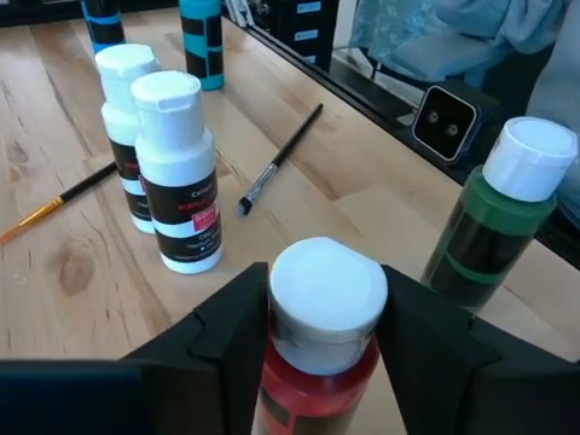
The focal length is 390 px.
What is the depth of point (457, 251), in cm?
17.2
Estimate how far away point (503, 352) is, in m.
0.060
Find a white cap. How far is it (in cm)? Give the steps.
Position in the image: (534, 152)
Edge pixels: (512, 197), (550, 121)
Size in the image = √((550 - 512)² + (197 - 121)²) = 85 px
Actual size ≈ 3.1 cm
Distance = focal length · actual size / size in the image = 390 · 3.1 / 85 = 14.2 cm
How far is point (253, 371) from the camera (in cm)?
8.2
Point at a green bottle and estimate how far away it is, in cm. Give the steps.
Position in the image: (505, 204)
Edge pixels: (466, 185), (534, 232)
Size in the image = √((534 - 466)² + (232 - 185)²) = 83 px
Actual size ≈ 3.2 cm
Distance = focal length · actual size / size in the image = 390 · 3.2 / 83 = 15.0 cm
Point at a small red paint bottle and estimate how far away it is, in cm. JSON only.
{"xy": [328, 282], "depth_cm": 8.7}
